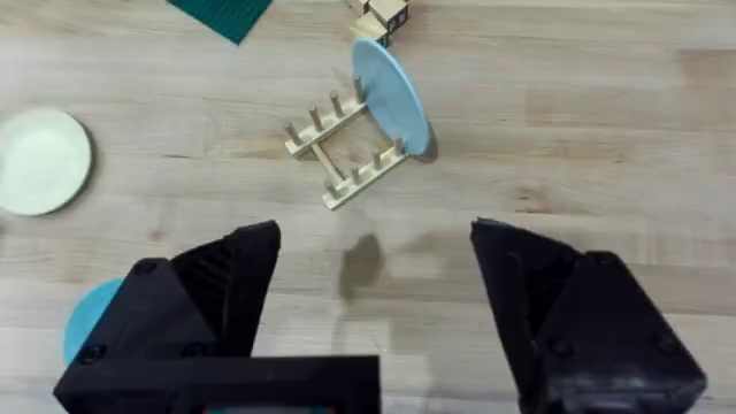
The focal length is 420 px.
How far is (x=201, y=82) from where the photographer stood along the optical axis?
1.502 ft

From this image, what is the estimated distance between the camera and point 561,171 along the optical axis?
16.85 inches

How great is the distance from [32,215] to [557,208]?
0.54 m

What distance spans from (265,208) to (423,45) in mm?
244

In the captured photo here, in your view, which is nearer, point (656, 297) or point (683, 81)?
point (656, 297)

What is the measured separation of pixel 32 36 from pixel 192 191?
0.874 feet

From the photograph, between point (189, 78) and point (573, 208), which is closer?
point (573, 208)

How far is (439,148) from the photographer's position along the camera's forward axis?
0.44 m

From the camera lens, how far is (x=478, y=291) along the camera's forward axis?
411 mm

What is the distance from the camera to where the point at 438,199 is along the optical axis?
428mm

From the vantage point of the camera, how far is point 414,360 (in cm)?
40.3

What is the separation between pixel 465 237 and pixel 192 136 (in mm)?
304

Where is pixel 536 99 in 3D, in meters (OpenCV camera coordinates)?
(0.171, -0.107, 0.442)

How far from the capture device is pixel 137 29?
47.1 centimetres

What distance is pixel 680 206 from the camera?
0.42 metres

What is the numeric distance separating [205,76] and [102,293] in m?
0.25

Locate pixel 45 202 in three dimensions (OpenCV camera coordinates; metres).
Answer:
(-0.343, 0.002, 0.440)

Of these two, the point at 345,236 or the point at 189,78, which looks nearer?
the point at 345,236

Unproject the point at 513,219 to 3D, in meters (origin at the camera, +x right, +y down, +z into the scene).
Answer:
(0.141, 0.018, 0.422)

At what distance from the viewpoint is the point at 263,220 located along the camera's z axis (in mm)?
427

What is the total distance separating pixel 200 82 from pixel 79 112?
0.14m
